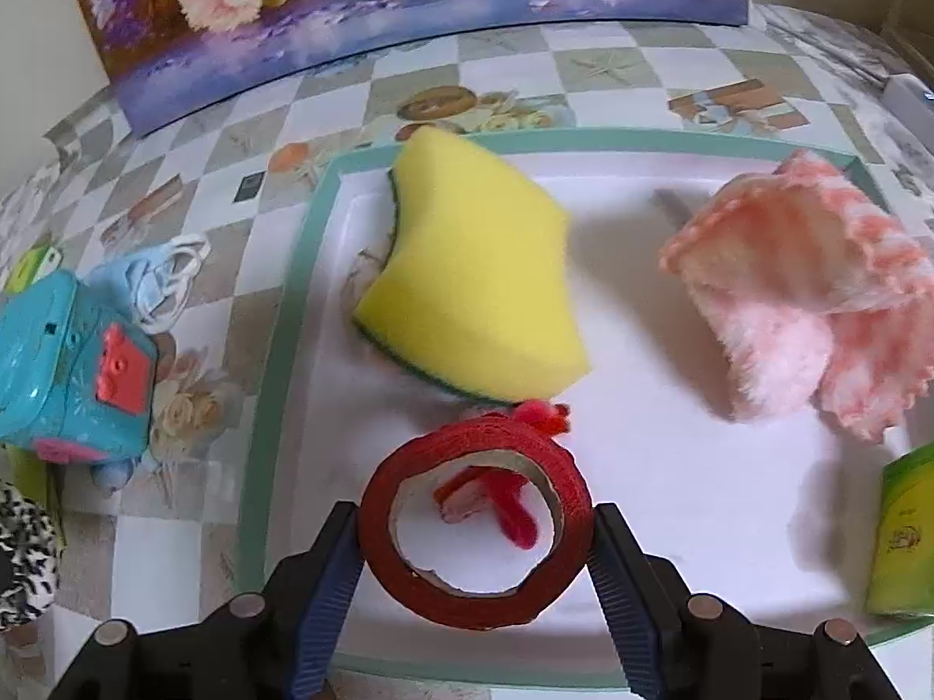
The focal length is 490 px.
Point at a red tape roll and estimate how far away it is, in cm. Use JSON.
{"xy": [419, 592], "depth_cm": 10.8}
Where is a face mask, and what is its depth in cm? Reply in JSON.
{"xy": [146, 285], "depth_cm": 24.7}
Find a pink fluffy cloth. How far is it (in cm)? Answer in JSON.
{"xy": [814, 293], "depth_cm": 9.9}
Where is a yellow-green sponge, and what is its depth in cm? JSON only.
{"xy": [471, 303], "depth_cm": 13.9}
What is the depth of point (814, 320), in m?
0.135
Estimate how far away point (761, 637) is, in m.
0.068
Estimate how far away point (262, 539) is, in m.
0.170
